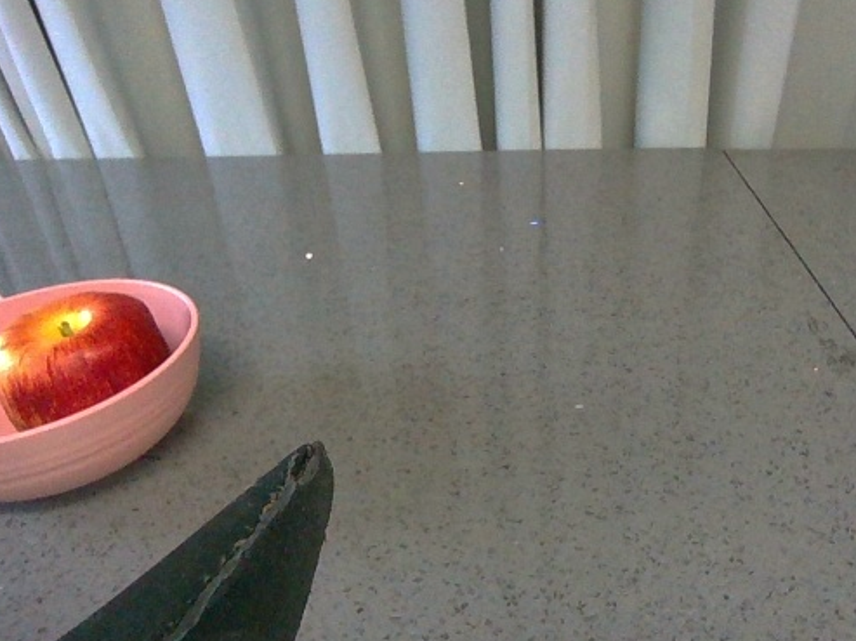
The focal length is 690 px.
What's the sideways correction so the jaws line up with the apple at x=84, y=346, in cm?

20.4 cm to the left.

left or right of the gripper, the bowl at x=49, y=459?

Pretty sure it's left.

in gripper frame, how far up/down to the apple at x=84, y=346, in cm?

Move 9.6 cm down.

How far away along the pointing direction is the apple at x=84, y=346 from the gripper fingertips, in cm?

17.1 cm more.

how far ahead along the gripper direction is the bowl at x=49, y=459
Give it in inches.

The bowl at x=49, y=459: 4.7 in.

